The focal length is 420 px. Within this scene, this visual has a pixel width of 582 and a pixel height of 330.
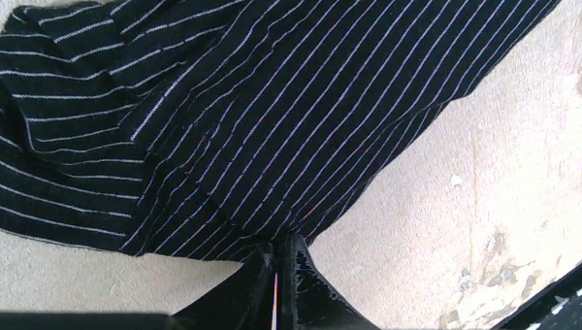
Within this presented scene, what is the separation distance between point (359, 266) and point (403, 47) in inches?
3.59

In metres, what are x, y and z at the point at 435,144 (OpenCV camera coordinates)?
(0.059, -0.008, 0.168)

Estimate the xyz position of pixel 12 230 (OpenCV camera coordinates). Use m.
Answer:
(-0.078, 0.018, 0.119)

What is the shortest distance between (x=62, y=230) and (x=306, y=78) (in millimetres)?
84

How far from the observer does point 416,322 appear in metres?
0.20

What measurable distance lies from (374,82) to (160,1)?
0.220 feet

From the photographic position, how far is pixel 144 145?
12.0cm

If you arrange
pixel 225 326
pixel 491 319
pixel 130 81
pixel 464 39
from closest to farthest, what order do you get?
pixel 225 326 < pixel 130 81 < pixel 464 39 < pixel 491 319

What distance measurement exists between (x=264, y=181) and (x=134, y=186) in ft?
0.13

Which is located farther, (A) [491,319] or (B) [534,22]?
(A) [491,319]

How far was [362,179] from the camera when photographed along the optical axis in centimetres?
15.0

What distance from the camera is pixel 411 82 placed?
0.14 m

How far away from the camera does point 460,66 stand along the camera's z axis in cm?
14.1

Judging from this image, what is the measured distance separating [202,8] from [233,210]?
6.1cm

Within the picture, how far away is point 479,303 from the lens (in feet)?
0.68

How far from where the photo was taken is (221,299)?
8.8cm

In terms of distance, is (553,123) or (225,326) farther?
(553,123)

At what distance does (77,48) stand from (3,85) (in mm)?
20

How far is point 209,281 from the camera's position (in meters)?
0.15

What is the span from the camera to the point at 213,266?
0.15 m

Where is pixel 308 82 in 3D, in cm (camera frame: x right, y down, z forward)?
(0.6, -2.5, 12.8)

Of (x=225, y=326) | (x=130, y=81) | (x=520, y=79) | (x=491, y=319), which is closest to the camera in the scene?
(x=225, y=326)
